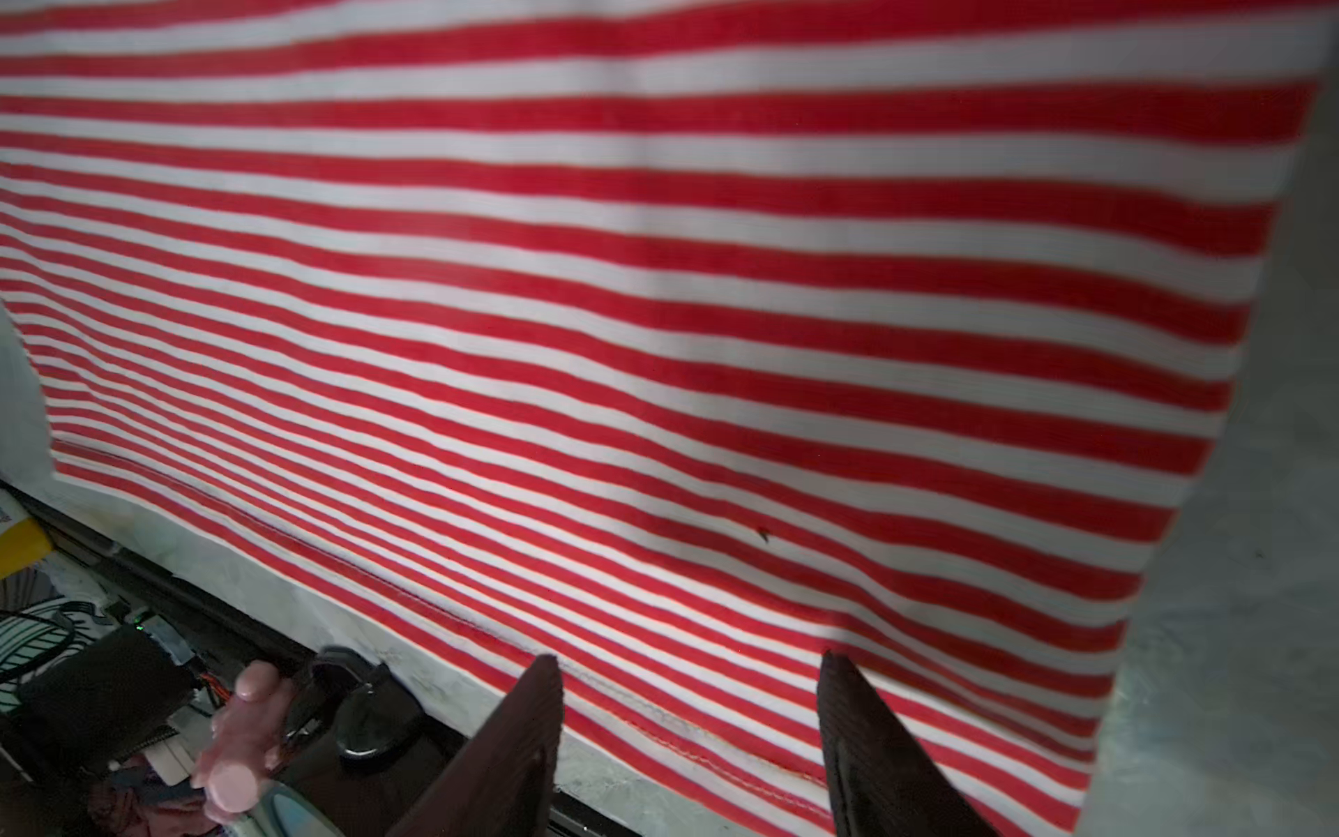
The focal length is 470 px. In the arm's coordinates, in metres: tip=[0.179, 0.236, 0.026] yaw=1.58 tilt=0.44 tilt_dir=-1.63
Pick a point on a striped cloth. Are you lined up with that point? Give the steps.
Striped cloth: pixel (681, 344)
Where the gripper would land: (717, 604)
Offset right in the picture ≈ -0.007 m
Offset up in the picture ≈ 0.060 m
Picture right, in the arm's axes = (cos(yaw), sin(yaw)) = (cos(1.58), sin(1.58)) = (-0.009, 1.000)
Picture up, in the arm's axes = (-sin(yaw), cos(yaw)) = (-1.000, -0.009)
Move = offset right * picture right + offset up * picture up = -0.007 * (-0.009, 1.000) + 0.060 * (-1.000, -0.009) = (-0.060, -0.008) m
Target = tip + move = (0.179, 0.236) + (-0.060, -0.008) = (0.119, 0.228) m
Length of the move = sqrt((-0.060)^2 + (-0.008)^2) = 0.061 m
Lined up (within 0.02 m)? 0.061 >= 0.02, so no
